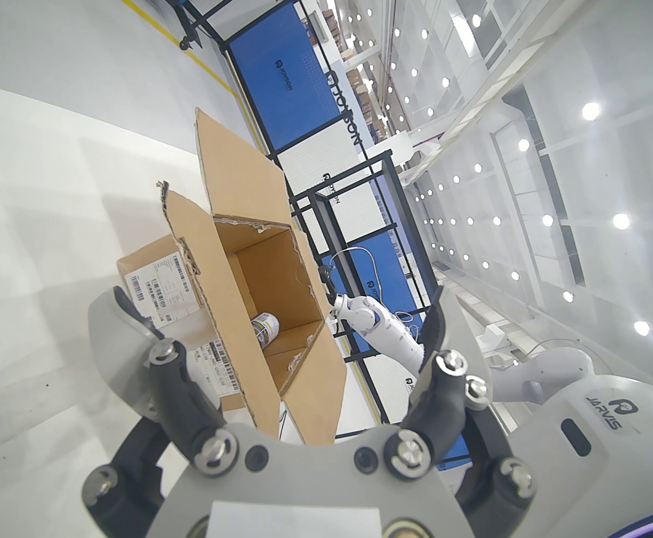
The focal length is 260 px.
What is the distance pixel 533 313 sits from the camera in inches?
205.49

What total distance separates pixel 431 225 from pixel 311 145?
4.297m

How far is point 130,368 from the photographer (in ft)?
0.232

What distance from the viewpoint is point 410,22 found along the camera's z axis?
4.432 meters

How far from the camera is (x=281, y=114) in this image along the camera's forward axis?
10.396 feet

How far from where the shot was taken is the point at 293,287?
59.6 centimetres

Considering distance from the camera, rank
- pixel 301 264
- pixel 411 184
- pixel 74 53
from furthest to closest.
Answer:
pixel 411 184
pixel 74 53
pixel 301 264

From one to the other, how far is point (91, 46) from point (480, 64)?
5051 mm

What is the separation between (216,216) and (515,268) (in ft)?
20.917

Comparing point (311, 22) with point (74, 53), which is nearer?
point (74, 53)

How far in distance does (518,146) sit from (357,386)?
473.4 cm

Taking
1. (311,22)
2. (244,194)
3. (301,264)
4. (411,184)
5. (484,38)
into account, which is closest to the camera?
(244,194)

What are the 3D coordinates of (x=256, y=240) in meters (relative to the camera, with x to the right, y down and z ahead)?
(-0.161, -0.064, 0.581)

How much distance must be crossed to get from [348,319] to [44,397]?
65.6 cm

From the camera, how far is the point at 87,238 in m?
0.292

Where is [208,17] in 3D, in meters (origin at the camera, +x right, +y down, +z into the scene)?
(-1.214, -2.611, 2.495)

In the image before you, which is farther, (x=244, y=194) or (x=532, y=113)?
(x=532, y=113)

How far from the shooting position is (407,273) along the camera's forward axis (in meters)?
3.285

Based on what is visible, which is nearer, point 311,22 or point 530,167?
point 311,22

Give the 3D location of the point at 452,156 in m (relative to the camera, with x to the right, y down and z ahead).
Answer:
(2.728, -2.448, 5.693)

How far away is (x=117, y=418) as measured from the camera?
0.245 m

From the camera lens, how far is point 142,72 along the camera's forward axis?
1518mm

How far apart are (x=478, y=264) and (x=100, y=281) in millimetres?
6936
